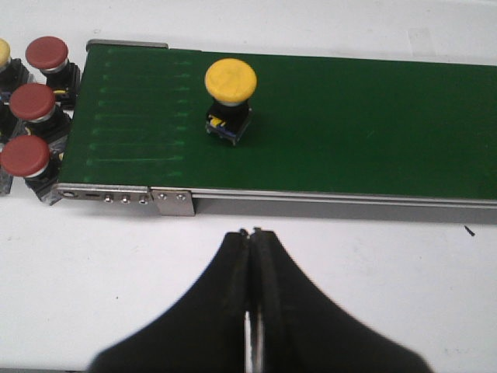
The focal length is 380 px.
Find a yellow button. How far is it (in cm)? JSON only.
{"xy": [230, 77], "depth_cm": 28.9}
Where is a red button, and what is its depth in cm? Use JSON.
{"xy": [47, 52], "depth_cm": 35.8}
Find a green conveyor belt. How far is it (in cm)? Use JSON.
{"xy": [347, 126], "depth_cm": 35.5}
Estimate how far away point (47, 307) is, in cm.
34.0
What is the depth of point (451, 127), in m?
0.361
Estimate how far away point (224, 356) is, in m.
0.060
